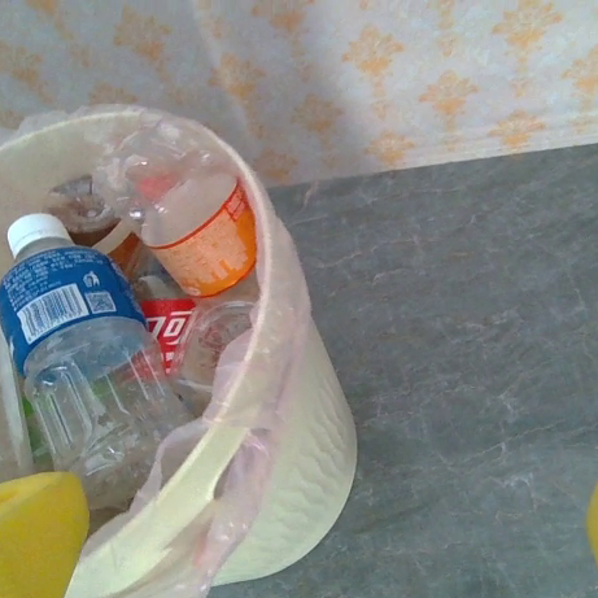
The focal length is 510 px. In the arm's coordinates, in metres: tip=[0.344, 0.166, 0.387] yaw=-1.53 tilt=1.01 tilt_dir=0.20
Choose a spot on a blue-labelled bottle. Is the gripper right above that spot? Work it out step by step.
Blue-labelled bottle: pixel (84, 350)
Spot straight below the gripper: (451, 579)
Gap right in the image ≈ -0.138 m
Gap up in the image ≈ 0.082 m
Image right, in the arm's axes = (cos(yaw), sin(yaw)) = (cos(-1.53), sin(-1.53)) = (0.041, -0.999)
Image up, in the arm's axes = (-sin(yaw), cos(yaw)) = (0.999, 0.041)
Move = gap right * image right + gap up * image up = -0.138 * (0.041, -0.999) + 0.082 * (0.999, 0.041) = (0.076, 0.141) m
New position = tip + move = (0.344, 0.166) + (0.076, 0.141) = (0.420, 0.307) m
Distance to move = sqrt(0.076^2 + 0.141^2) = 0.160 m
Lined up (within 0.02 m)? 0.160 >= 0.02, so no
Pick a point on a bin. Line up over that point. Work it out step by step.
Bin: pixel (260, 487)
Spot straight below the gripper: (451, 579)
Gap right in the image ≈ -0.066 m
Gap up in the image ≈ 0.028 m
Image right, in the arm's axes = (cos(yaw), sin(yaw)) = (cos(-1.53), sin(-1.53)) = (0.041, -0.999)
Image up, in the arm's axes = (-sin(yaw), cos(yaw)) = (0.999, 0.041)
Move = gap right * image right + gap up * image up = -0.066 * (0.041, -0.999) + 0.028 * (0.999, 0.041) = (0.025, 0.067) m
New position = tip + move = (0.344, 0.166) + (0.025, 0.067) = (0.369, 0.233) m
Distance to move = sqrt(0.025^2 + 0.067^2) = 0.072 m
Lined up before the move (within 0.02 m)? 0.072 >= 0.02, so no
